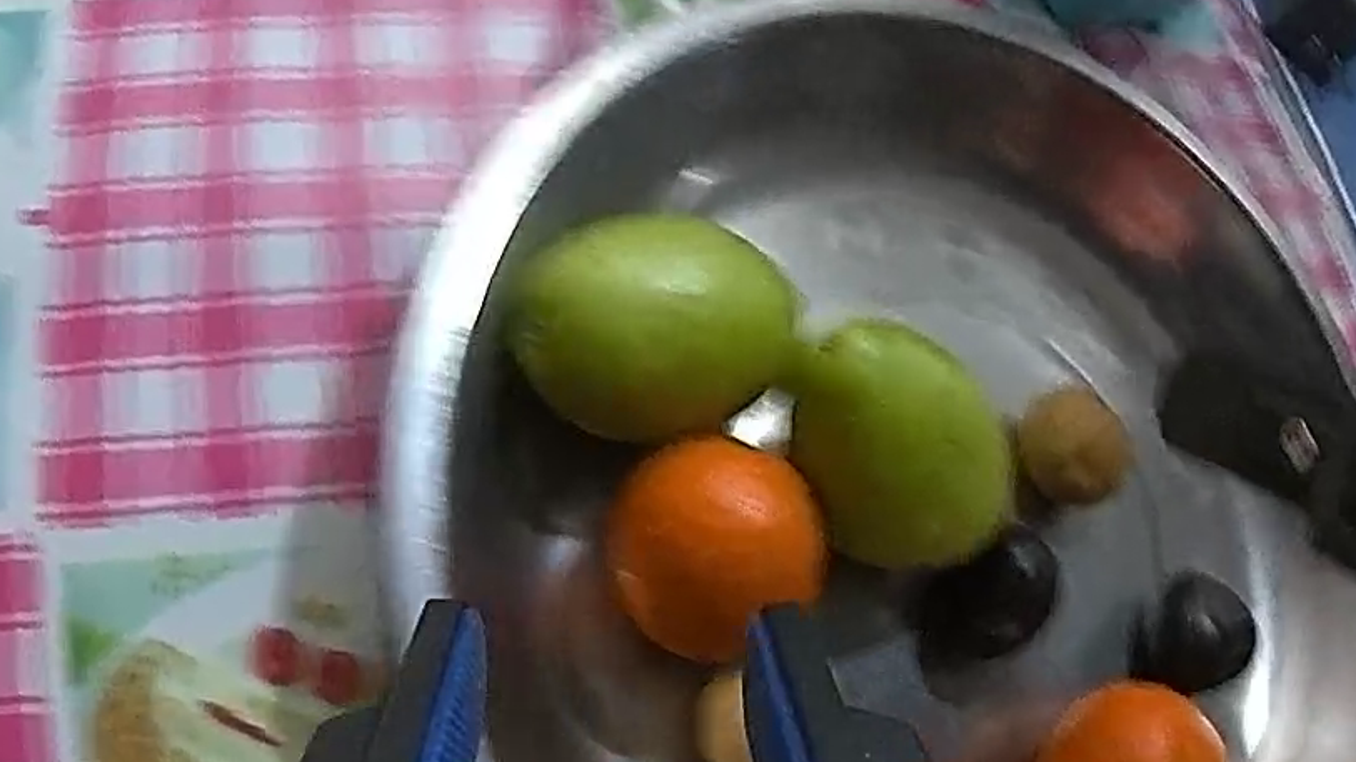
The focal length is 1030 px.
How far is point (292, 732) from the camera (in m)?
0.155
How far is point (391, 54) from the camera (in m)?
0.211
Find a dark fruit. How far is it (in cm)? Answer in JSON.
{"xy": [1191, 641], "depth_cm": 18.3}
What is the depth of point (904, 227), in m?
0.227
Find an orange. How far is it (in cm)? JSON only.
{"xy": [711, 536], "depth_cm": 15.3}
